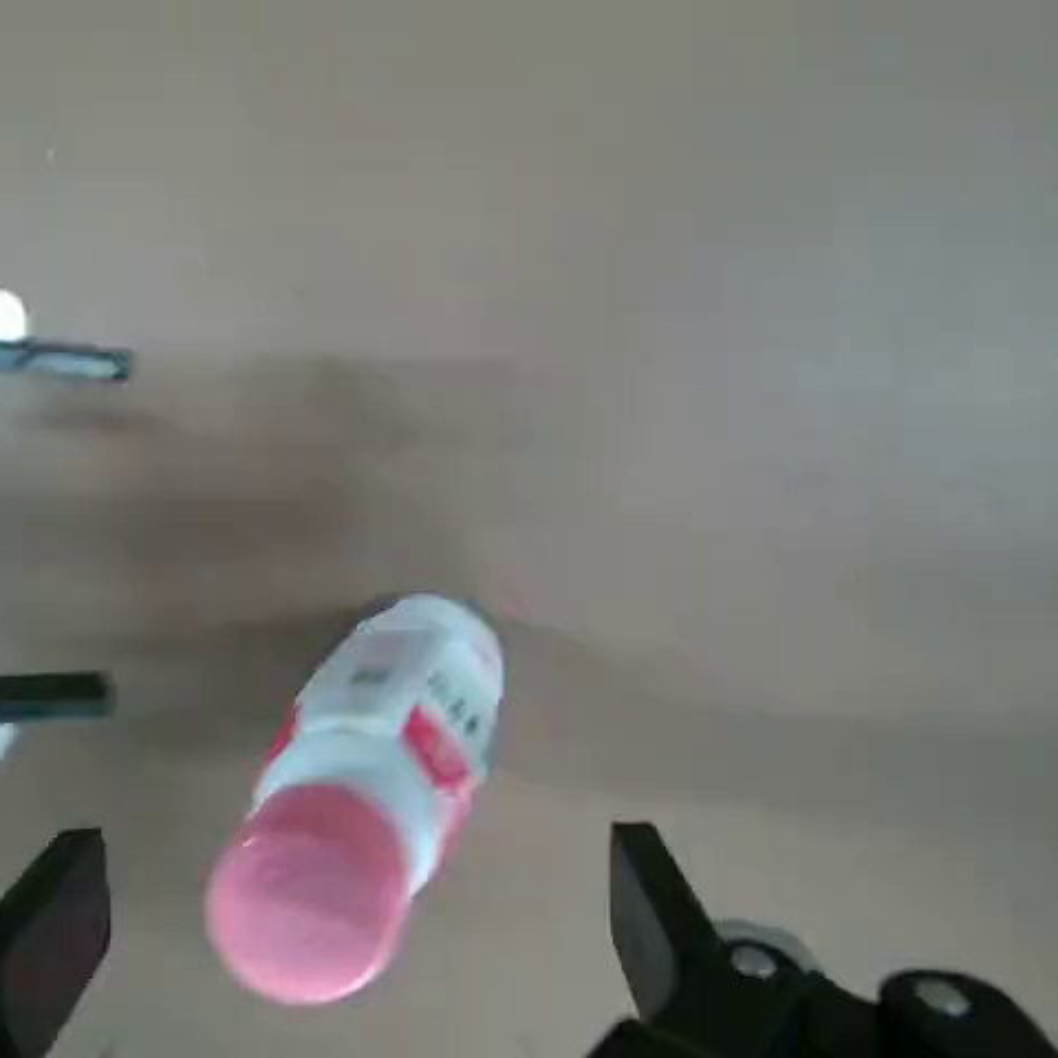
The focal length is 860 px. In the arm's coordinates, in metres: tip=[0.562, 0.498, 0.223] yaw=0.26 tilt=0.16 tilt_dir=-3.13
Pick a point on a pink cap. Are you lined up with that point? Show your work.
Pink cap: at (309, 887)
Going straight down, the gripper lands at: (413, 738)
Error right in the image ≈ -0.014 m
Error up in the image ≈ -0.016 m
Image right, in the arm's axes = (cos(yaw), sin(yaw)) = (cos(0.26), sin(0.26)) = (0.966, 0.257)
Image up, in the arm's axes = (-sin(yaw), cos(yaw)) = (-0.257, 0.966)
Move = error right × image right + error up × image up = -0.014 × (0.966, 0.257) + (-0.016) × (-0.257, 0.966) = (-0.009, -0.019) m
New position = tip + move = (0.562, 0.498) + (-0.009, -0.019) = (0.553, 0.479) m
Distance to move = √((-0.009)² + (-0.019)²) = 0.021 m
Lined up (within 0.02 m)? 0.021 ≥ 0.02, so no
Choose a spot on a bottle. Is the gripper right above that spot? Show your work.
Bottle: at (378, 761)
Going straight down, the gripper lands at: (413, 738)
Error right in the image ≈ -0.007 m
Error up in the image ≈ -0.001 m
Image right, in the arm's axes = (cos(yaw), sin(yaw)) = (cos(0.26), sin(0.26)) = (0.966, 0.257)
Image up, in the arm's axes = (-sin(yaw), cos(yaw)) = (-0.257, 0.966)
Move = error right × image right + error up × image up = -0.007 × (0.966, 0.257) + (-0.001) × (-0.257, 0.966) = (-0.007, -0.003) m
New position = tip + move = (0.562, 0.498) + (-0.007, -0.003) = (0.555, 0.495) m
Distance to move = √((-0.007)² + (-0.003)²) = 0.008 m
Lined up (within 0.02 m)? 0.008 < 0.02, so yes
